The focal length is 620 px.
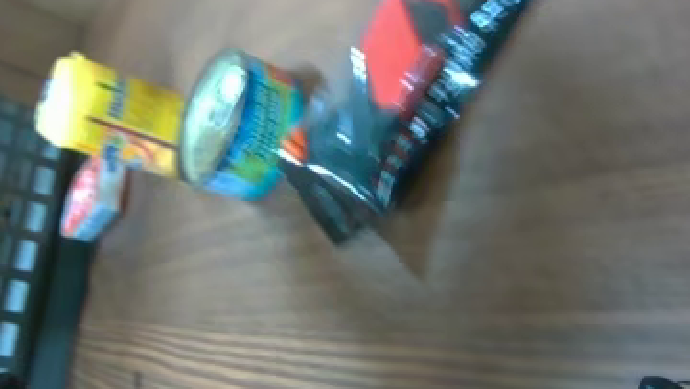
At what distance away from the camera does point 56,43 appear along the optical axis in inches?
39.81

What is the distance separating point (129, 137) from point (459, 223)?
0.824ft

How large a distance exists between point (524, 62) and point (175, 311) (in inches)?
10.10

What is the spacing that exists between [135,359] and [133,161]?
0.126 metres

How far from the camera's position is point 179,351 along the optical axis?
1.136ft

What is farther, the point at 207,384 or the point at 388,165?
the point at 207,384

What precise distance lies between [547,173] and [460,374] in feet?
0.207

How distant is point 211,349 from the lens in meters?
0.314

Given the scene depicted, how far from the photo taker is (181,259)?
0.380 meters

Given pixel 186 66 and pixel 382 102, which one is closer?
pixel 382 102

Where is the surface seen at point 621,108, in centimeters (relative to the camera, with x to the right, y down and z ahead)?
(7.2, -2.3, 16.3)

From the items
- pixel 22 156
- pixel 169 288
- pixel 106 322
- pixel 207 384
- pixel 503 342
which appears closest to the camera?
pixel 503 342

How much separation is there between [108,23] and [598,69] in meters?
0.767

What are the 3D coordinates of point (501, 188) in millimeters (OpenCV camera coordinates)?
(47, -2, 189)

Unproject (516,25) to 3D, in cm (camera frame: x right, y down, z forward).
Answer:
(5.6, -5.5, 20.2)

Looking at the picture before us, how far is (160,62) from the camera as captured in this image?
21.61 inches

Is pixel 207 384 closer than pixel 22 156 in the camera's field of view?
Yes

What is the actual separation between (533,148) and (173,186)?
0.987 ft

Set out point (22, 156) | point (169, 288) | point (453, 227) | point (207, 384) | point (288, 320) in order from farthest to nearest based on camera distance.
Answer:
point (22, 156) → point (169, 288) → point (207, 384) → point (288, 320) → point (453, 227)

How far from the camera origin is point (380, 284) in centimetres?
22.3

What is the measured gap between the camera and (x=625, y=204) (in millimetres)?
156

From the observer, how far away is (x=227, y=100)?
0.979ft

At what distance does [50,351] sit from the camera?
51.4 cm
